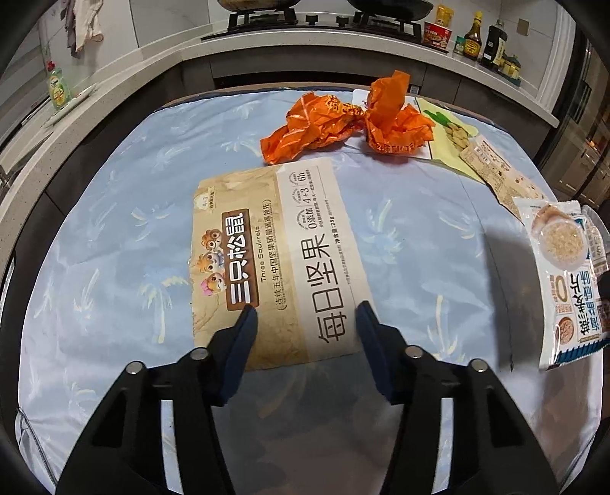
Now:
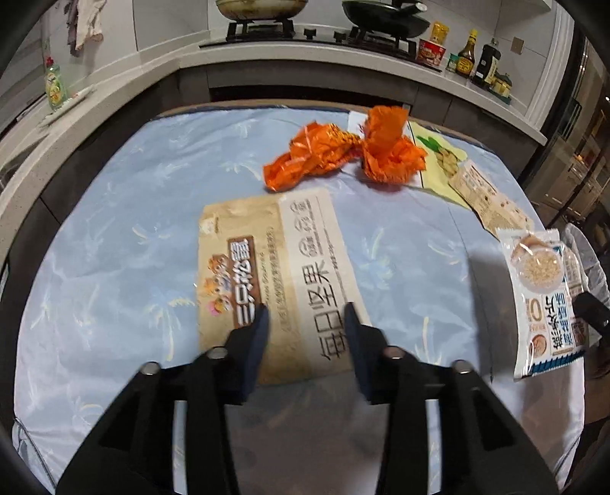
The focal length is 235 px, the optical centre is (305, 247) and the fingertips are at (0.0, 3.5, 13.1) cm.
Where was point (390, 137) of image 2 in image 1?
[392, 105]
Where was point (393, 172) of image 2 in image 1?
[398, 141]
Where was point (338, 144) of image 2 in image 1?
[339, 115]
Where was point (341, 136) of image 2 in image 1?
[341, 107]
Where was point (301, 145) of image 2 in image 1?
[298, 117]
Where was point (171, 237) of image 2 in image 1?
[167, 217]
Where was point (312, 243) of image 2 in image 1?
[312, 215]
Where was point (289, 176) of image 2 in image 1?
[287, 149]
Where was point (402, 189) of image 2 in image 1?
[409, 161]
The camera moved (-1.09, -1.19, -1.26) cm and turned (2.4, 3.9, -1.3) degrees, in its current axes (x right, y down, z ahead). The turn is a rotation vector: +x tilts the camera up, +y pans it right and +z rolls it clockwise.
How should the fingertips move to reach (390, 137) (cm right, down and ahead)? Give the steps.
Match in image 1: (392, 105)
Lens distortion: too large to triangulate
Estimated depth ≈ 16.8 cm
Right of the camera ≈ 7.0 cm
Down from the camera ≈ -9.0 cm
From the fingertips = (right, down, depth) - fingertips = (7.0, -9.0, 16.8) - (0.0, 3.5, 13.1) = (7.0, -12.5, 3.7) cm
If I closed now, would that point be between the fingertips? no
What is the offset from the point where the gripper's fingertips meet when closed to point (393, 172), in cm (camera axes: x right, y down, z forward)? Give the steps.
Match in image 1: (398, 141)
Lens distortion: too large to triangulate
Estimated depth ≈ 18.8 cm
Right of the camera ≈ 7.7 cm
Down from the camera ≈ -6.6 cm
From the fingertips = (right, down, depth) - fingertips = (7.7, -6.6, 18.8) - (0.0, 3.5, 13.1) = (7.7, -10.1, 5.7) cm
If I closed now, would that point be between the fingertips? no
